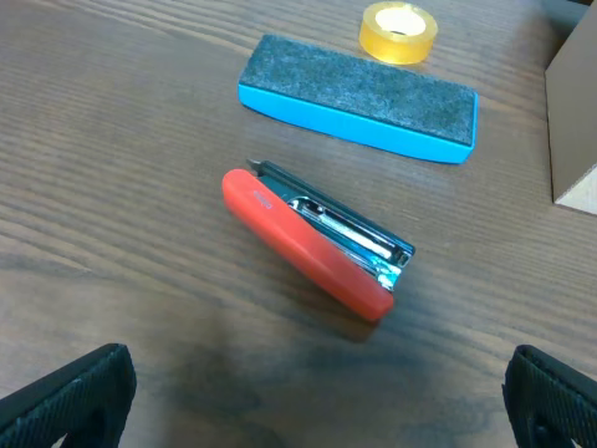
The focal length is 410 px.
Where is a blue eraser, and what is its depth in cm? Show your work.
Location: (378, 105)
Edges: (244, 70), (475, 131)
Apparent size = √((475 - 244)² + (131 - 70)²) = 239 px
Physical size ≈ 14.3 cm
Depth = focal length · physical size / apparent size = 410 · 14.3 / 239 = 24.5 cm
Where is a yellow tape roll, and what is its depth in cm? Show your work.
Location: (401, 26)
Edges: (362, 26), (433, 40)
Apparent size = √((433 - 362)² + (40 - 26)²) = 72 px
Physical size ≈ 5.3 cm
Depth = focal length · physical size / apparent size = 410 · 5.3 / 72 = 30.2 cm
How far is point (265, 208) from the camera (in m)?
0.197
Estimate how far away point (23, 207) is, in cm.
20.9
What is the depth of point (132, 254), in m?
0.202
